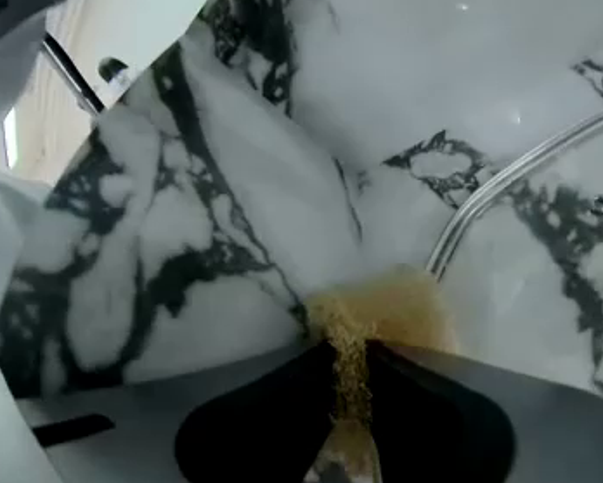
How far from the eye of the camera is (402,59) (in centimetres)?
12.6

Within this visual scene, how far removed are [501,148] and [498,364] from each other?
127 mm

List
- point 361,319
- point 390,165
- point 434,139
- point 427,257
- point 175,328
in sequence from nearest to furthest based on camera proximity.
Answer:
point 175,328 → point 361,319 → point 427,257 → point 434,139 → point 390,165

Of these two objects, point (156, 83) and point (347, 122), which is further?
point (347, 122)

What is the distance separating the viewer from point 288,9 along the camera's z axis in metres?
0.108

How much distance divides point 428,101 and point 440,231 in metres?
0.091

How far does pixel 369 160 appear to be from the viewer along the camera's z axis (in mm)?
200

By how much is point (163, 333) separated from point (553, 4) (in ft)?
0.810

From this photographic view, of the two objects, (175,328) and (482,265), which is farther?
(482,265)

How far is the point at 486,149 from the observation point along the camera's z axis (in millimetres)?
135

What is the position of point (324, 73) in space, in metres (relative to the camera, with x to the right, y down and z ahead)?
(0.011, -0.102, 0.140)

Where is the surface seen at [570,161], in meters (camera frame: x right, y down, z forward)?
(0.144, -0.040, 0.091)

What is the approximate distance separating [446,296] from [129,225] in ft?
0.482

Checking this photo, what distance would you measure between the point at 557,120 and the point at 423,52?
0.311ft

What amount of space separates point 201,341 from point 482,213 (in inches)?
5.90

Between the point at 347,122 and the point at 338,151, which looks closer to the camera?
the point at 347,122

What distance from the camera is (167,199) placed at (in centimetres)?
9.4

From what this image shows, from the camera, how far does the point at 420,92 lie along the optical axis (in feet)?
0.471

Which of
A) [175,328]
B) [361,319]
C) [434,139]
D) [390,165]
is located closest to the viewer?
[175,328]

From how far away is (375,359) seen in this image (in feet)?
0.321

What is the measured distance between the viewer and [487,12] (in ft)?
0.293

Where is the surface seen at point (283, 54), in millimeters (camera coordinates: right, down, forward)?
(-14, -107, 131)

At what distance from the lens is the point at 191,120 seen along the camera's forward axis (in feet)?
0.363
